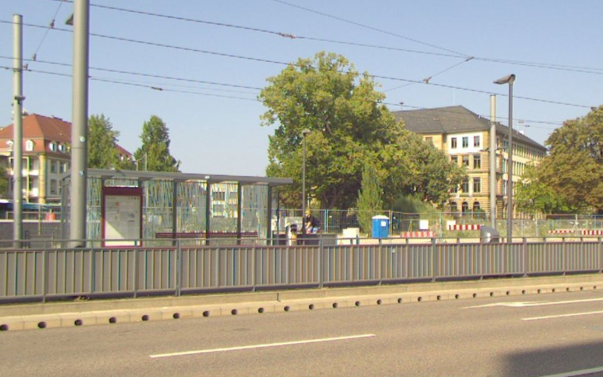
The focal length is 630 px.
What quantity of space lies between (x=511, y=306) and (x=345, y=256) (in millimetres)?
3306

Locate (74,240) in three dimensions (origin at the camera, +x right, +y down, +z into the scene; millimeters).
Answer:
(-3642, 799, 10244)

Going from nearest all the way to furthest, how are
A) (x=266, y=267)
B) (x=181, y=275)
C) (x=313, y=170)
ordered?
(x=181, y=275), (x=266, y=267), (x=313, y=170)

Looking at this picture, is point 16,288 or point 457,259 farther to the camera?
point 457,259

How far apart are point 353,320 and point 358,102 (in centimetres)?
6334

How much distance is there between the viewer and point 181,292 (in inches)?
429

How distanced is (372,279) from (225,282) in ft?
11.3

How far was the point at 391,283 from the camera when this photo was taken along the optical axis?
42.6 feet

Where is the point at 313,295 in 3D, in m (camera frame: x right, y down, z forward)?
(0.23, 1.92, 11.73)

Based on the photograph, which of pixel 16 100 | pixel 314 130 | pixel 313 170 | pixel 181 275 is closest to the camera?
pixel 181 275

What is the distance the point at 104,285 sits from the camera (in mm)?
10264

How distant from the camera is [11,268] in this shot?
9.70 m

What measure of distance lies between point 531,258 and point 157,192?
1249cm

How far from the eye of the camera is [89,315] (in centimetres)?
965

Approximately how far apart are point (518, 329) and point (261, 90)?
213 ft

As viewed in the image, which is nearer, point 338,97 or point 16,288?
point 16,288

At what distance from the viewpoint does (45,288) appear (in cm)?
991

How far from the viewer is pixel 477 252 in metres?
14.3

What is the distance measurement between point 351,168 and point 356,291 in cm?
6384

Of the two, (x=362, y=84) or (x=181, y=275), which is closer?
(x=181, y=275)

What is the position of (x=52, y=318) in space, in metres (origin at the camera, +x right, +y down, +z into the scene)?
(-3.64, 1.83, 9.34)

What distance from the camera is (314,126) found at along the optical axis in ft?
242

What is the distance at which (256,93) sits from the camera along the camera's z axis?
73933 millimetres
